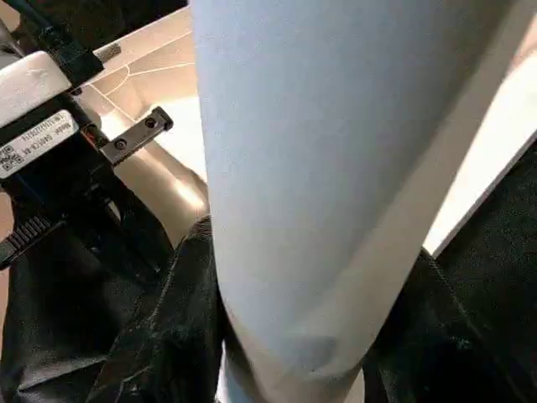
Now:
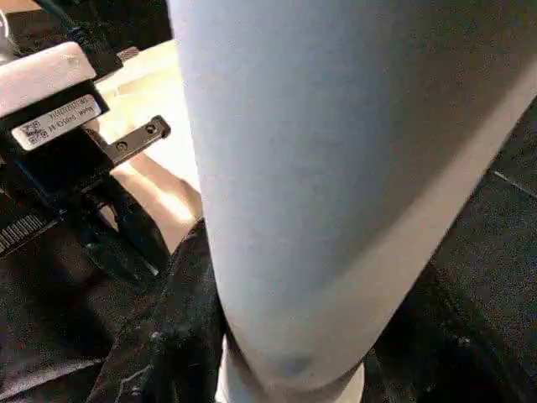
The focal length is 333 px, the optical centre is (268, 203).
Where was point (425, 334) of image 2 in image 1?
on the gripper
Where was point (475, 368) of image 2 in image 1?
on the gripper
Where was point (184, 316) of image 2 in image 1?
on the gripper
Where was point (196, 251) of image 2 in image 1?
on the gripper
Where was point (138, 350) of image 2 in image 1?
on the gripper
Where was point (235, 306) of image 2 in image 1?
on the gripper
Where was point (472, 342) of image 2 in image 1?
on the gripper
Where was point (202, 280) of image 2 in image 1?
on the gripper
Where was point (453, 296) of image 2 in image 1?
on the gripper
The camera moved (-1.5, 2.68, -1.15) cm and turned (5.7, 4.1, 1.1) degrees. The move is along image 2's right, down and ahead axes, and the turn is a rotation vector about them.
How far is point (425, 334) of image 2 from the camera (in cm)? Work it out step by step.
Same point in image 1: it moves with the camera, so can't triangulate
Depth ≈ 7.0 cm
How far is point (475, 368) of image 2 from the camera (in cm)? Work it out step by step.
Same point in image 1: it moves with the camera, so can't triangulate
Depth ≈ 6.0 cm
